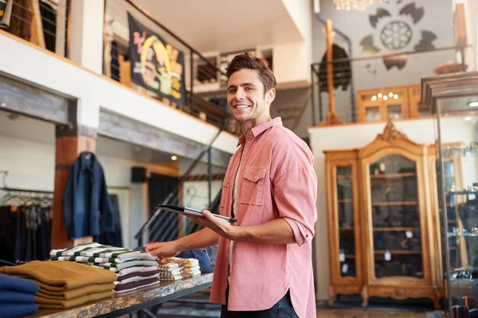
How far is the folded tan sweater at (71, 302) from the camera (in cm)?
139.8
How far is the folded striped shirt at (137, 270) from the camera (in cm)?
178.2
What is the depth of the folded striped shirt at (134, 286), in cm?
175.9
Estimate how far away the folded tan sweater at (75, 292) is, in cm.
141.1
